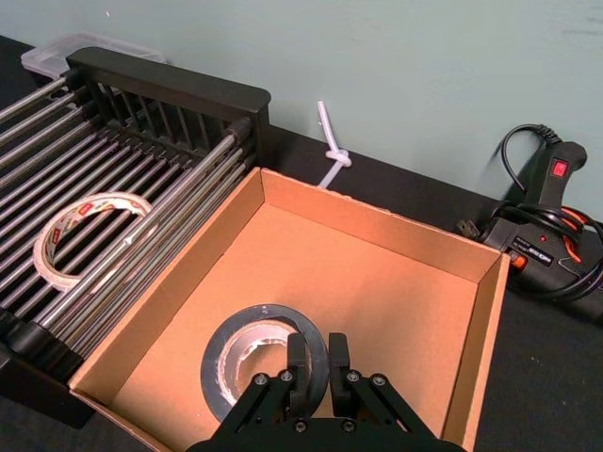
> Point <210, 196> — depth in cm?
27.7 centimetres.
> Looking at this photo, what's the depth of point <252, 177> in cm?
29.8 centimetres.
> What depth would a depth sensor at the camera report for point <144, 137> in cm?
37.2 centimetres.
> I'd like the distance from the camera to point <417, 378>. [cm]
23.3 centimetres.
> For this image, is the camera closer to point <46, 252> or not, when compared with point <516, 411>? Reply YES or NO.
NO.
